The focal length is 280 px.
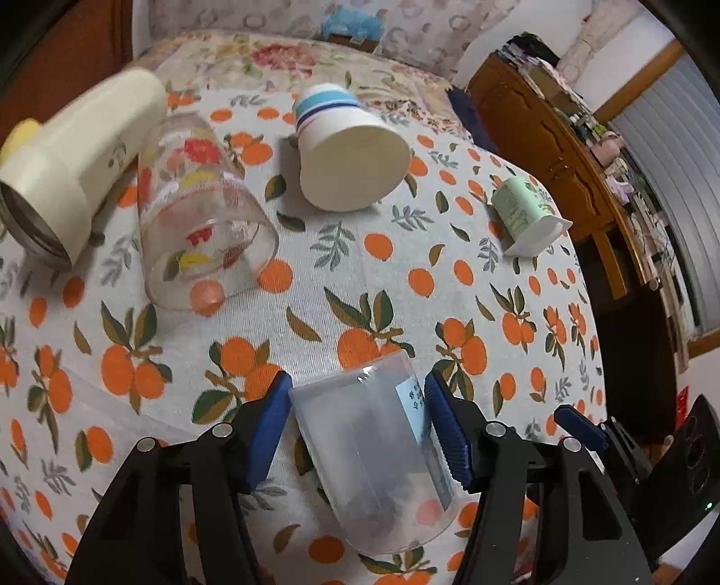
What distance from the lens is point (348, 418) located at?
0.357 feet

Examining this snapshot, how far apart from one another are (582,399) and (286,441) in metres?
0.303

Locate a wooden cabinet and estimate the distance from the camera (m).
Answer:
(562, 149), 0.957 m

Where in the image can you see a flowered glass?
[197,224]

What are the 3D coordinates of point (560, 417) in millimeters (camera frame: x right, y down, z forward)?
(152, 84, 156)

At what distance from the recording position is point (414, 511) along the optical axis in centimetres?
9.3

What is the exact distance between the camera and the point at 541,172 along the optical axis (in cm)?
111.6

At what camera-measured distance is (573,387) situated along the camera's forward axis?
22.0 cm

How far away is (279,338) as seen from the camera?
5.67 inches

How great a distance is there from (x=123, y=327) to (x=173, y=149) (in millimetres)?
99

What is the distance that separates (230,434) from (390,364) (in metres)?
0.072

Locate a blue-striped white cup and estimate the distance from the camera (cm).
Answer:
(346, 152), 13.5 cm

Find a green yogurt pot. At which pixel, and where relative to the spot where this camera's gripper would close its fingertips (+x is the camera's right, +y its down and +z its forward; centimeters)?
(526,216), offset (14.9, -11.5, 7.4)

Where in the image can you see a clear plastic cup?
(383, 463)

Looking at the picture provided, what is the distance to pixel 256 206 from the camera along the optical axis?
110 mm

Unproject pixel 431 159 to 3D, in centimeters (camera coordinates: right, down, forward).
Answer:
(7.2, -14.6, 24.2)

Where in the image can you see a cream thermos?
[76, 166]

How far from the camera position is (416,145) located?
24.2 centimetres

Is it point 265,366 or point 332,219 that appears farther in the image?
point 332,219

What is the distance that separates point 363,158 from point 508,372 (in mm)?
185

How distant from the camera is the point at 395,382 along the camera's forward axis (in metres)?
0.115

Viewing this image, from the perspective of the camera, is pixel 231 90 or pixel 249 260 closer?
pixel 249 260
